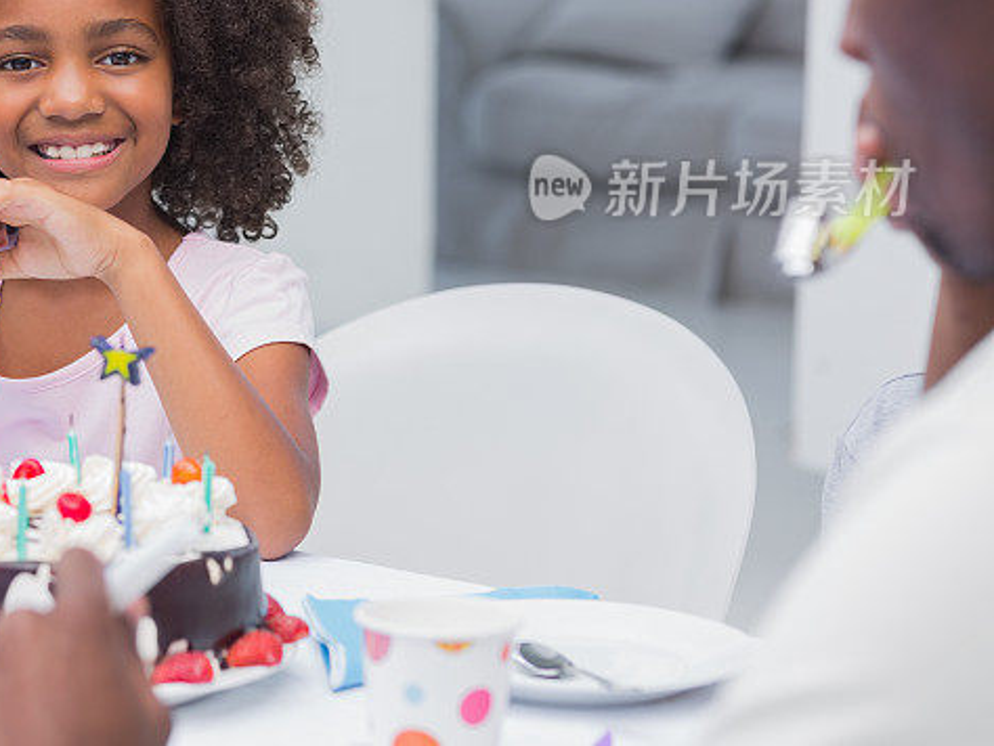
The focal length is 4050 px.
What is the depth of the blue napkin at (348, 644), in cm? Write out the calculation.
Opposite edges: (303, 609), (597, 598)
Real size across the line of sight ≈ 16.6 cm
Size in the image = √((597 - 303)² + (609 - 598)²) = 294 px
Distance = focal length × real size / size in the image = 4050 × 16.6 / 294 = 228.7 cm
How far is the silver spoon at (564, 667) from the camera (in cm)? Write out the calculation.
Opposite edges: (516, 648), (610, 690)
Real size across the line of sight ≈ 5.7 cm
Size in the image = √((610 - 516)² + (690 - 648)²) = 103 px
Distance = focal length × real size / size in the image = 4050 × 5.7 / 103 = 224.1 cm
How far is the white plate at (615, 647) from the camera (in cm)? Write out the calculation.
Opposite edges: (512, 654), (746, 654)
Real size across the line of sight ≈ 13.4 cm
Size in the image = 746 - 512 = 234 px
Distance = focal length × real size / size in the image = 4050 × 13.4 / 234 = 231.9 cm
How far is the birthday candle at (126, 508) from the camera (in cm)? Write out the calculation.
Opposite edges: (125, 468), (127, 549)
Real size across the line of sight ≈ 4.5 cm
Size in the image = √((127 - 125)² + (549 - 468)²) = 81 px
Distance = focal length × real size / size in the image = 4050 × 4.5 / 81 = 225.0 cm
